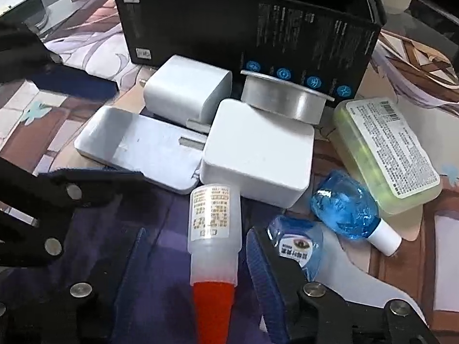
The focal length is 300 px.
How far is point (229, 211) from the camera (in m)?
0.135
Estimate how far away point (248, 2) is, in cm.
15.2
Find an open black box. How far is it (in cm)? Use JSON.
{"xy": [244, 20], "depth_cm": 16.4}
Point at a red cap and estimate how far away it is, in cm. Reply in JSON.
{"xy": [214, 318], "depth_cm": 11.0}
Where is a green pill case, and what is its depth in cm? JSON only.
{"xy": [389, 156], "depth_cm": 14.6}
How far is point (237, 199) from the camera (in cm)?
14.1
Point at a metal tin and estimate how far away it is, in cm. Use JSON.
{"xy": [283, 98], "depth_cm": 15.0}
